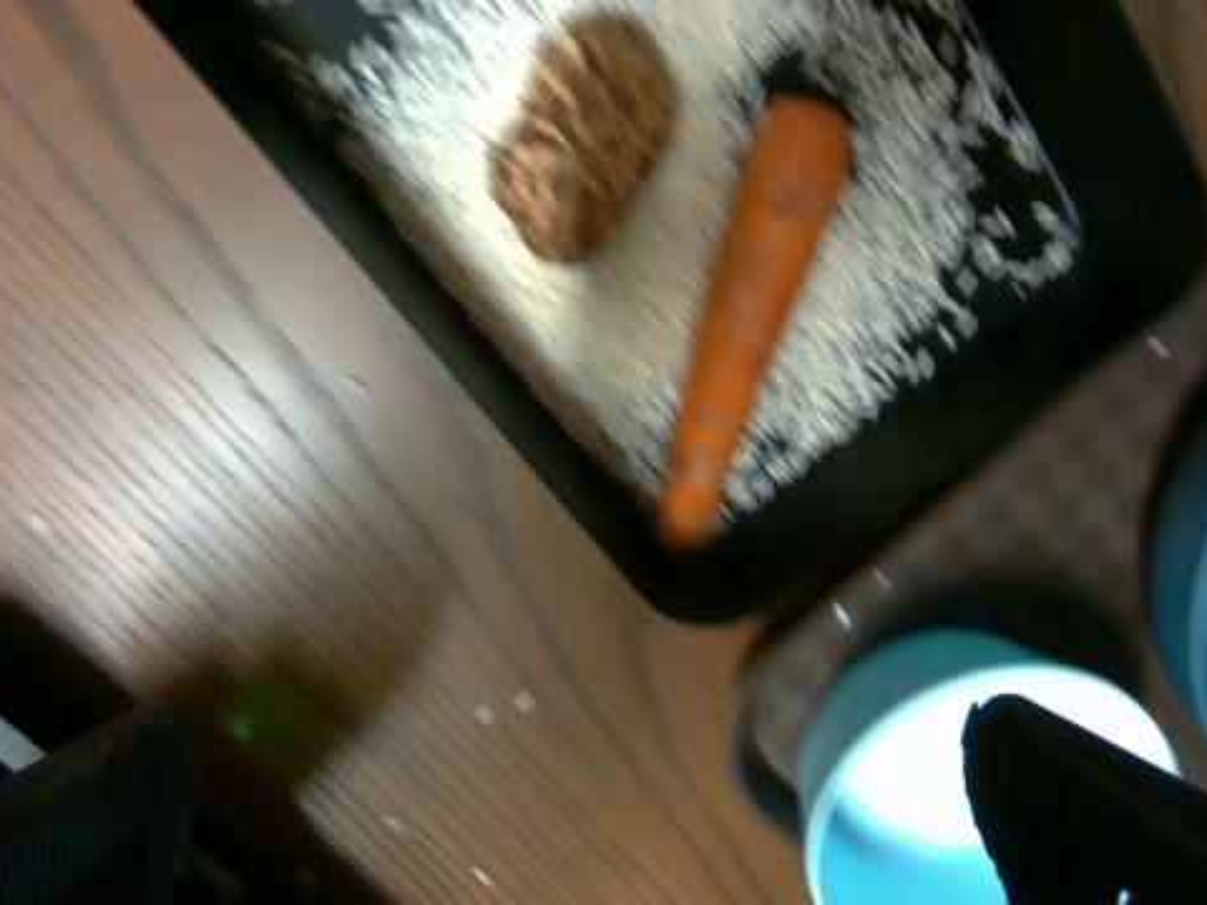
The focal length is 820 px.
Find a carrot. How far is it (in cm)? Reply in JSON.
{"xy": [795, 164], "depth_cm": 20.9}
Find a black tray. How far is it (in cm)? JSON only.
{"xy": [1064, 46], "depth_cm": 21.2}
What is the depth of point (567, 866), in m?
0.304
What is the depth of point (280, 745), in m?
0.279
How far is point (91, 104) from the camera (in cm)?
22.1
